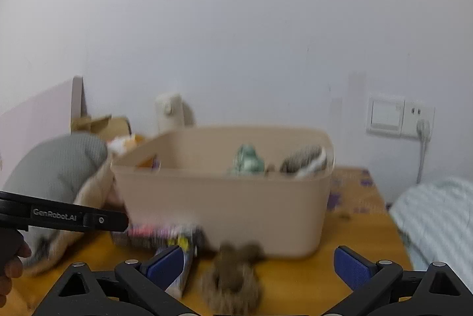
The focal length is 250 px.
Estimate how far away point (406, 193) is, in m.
0.44
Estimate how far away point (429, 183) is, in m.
0.43
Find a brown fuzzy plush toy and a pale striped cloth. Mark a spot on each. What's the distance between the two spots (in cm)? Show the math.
Brown fuzzy plush toy: at (234, 280), depth ≈ 24.3 cm
Pale striped cloth: at (461, 224), depth ≈ 29.8 cm
Offset in the image plane ≈ 35.3 cm
Depth offset = 29.8 - 24.3 = 5.5 cm
Straight-line distance = √(offset in the image plane² + depth offset²) = √(35.3² + 5.5²) = 35.7 cm
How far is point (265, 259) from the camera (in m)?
0.30
